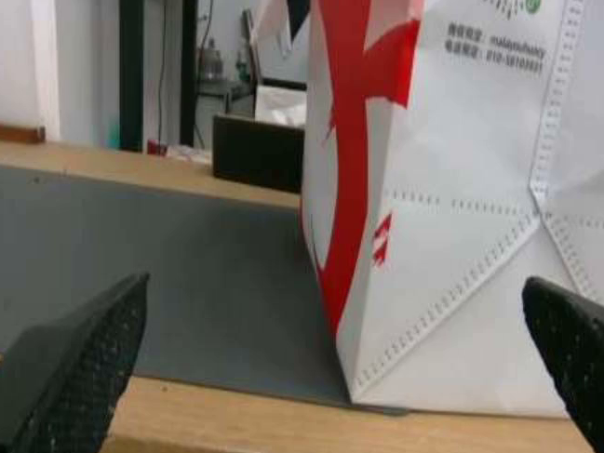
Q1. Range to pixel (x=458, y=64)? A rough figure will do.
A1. Approx. 23 cm.

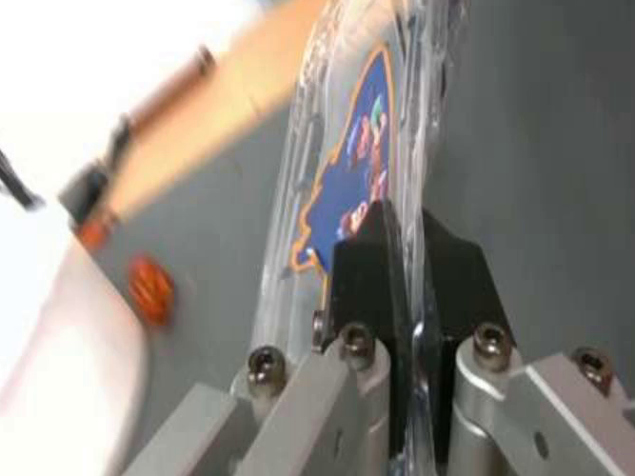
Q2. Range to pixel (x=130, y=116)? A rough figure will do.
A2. Approx. 71 cm.

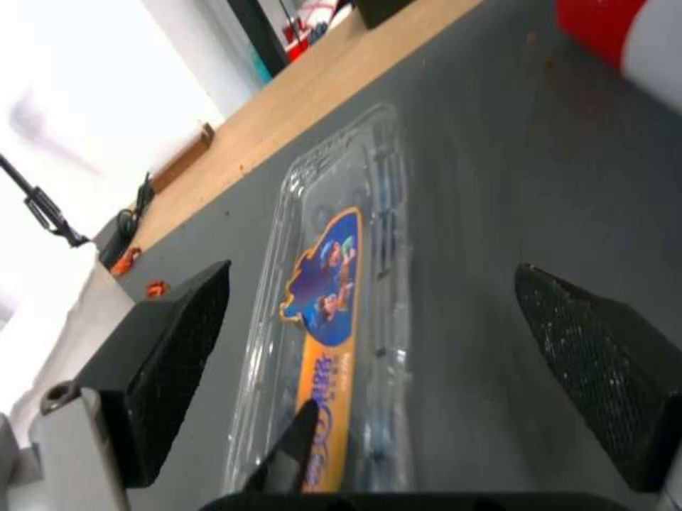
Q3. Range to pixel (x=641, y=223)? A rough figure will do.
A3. Approx. 15 cm.

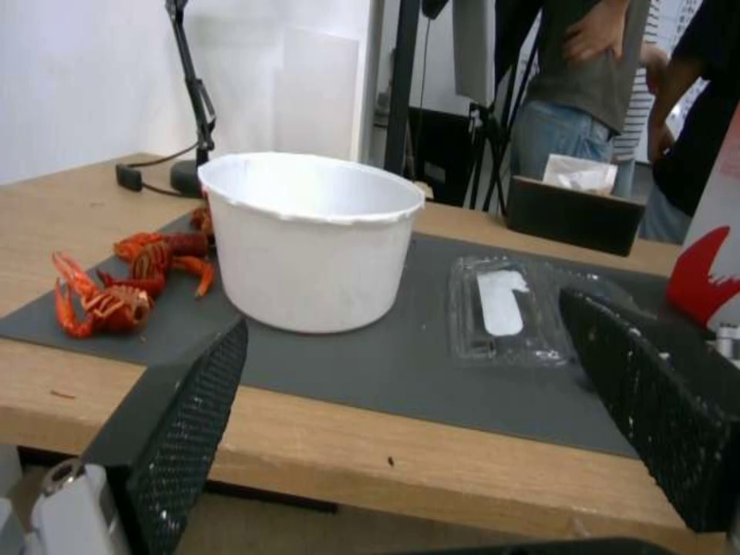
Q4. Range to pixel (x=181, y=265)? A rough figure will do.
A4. Approx. 40 cm.

